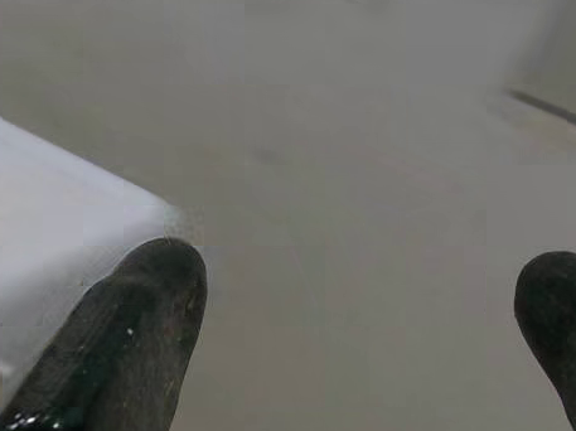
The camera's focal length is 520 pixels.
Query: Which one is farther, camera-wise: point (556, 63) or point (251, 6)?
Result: Point (251, 6).
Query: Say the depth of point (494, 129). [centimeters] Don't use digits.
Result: Forty-six centimetres.
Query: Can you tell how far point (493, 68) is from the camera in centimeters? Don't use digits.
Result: Forty-four centimetres.
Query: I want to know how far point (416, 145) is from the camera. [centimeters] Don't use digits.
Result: Forty-nine centimetres.
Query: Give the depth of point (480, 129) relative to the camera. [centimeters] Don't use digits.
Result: Forty-six centimetres.
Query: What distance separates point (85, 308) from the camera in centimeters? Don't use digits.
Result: Seven centimetres.
